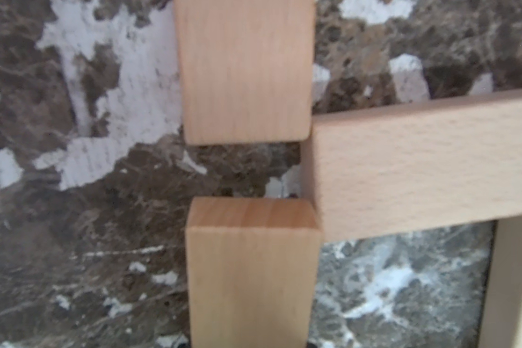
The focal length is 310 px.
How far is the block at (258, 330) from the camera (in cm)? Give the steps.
Physical size ≈ 3.0 cm
Edge pixels: (190, 330), (308, 330)
Size in the image = 308 - 190 = 118 px
Distance = focal length × physical size / size in the image = 310 × 3.0 / 118 = 7.9 cm
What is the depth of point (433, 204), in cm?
7.8
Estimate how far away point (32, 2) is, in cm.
7.2
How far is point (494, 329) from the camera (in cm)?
10.3
